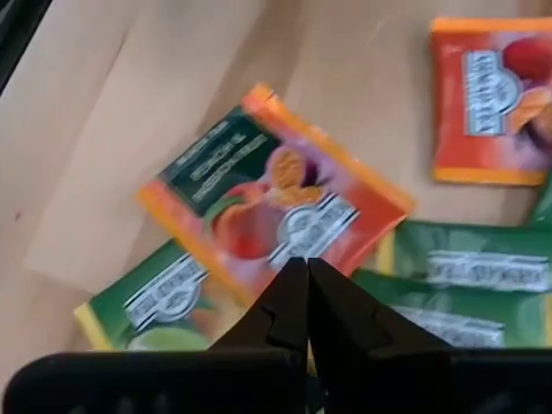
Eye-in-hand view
Let me know the depth of pixel (x=7, y=159). (Unit: inches) Answer in JSON.

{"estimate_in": 6.0}

Report the depth value at pixel (x=539, y=152). (Unit: inches) Answer in JSON.

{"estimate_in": 4.8}

How far is pixel (x=220, y=190) away from pixel (x=33, y=71) (inches)? Answer in JSON.

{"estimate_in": 4.3}

Of the two, pixel (x=33, y=71) and pixel (x=220, y=190), which one is farther back? Answer in JSON.

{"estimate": "pixel (x=33, y=71)"}

Where along the depth axis is pixel (x=374, y=121), counting from the camera (inches)? Answer in JSON.

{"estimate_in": 5.4}

From where this photo was taken, how far away is pixel (x=243, y=244) (inches)? Answer in JSON.

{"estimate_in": 4.9}

camera to pixel (x=59, y=94) distance pls
(Unit: inches) Answer in JSON.

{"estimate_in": 6.3}

What's the distance between pixel (x=7, y=159) and pixel (x=374, y=121) (inches)? Answer in JSON.

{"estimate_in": 5.8}

